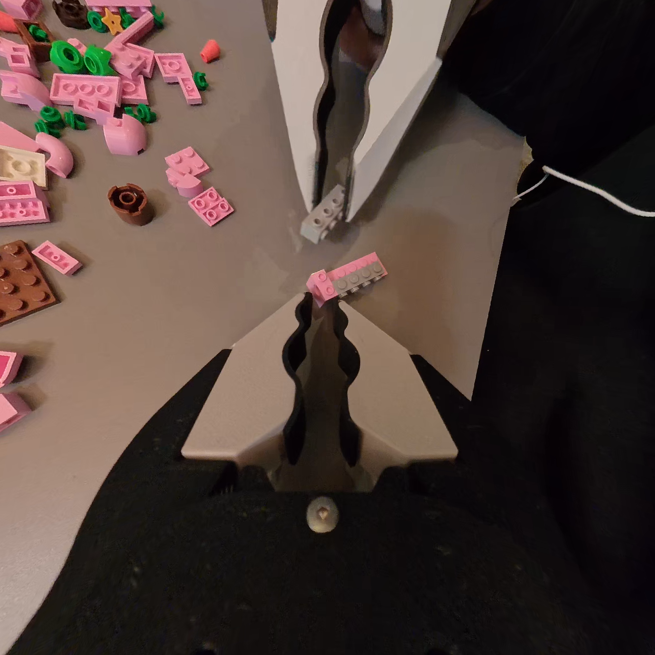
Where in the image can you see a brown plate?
(21, 280)

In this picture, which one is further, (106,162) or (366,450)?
(106,162)

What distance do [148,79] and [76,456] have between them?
0.656 ft

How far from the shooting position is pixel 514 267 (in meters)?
0.194

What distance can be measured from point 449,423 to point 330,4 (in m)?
0.149

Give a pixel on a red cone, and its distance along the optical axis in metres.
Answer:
(210, 51), 0.166 metres

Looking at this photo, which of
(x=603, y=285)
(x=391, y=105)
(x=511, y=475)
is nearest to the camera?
(x=511, y=475)

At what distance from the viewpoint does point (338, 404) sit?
0.145 meters

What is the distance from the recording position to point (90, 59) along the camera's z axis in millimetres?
137

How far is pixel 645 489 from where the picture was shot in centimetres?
11.2

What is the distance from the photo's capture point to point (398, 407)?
0.248 ft

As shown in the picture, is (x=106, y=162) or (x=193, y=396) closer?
(x=193, y=396)

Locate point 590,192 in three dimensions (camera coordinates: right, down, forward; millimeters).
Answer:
(164, -85, 172)

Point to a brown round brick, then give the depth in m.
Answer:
(130, 205), 0.129 m

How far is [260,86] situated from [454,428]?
0.223 meters

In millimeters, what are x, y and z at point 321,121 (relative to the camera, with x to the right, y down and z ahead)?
(-3, -87, 117)

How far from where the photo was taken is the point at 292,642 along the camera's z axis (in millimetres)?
37

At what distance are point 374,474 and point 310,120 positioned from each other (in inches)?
5.17

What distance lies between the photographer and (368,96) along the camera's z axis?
106 mm

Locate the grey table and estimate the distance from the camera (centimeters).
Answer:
[212,319], 13.8 centimeters

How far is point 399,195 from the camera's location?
18.7 cm
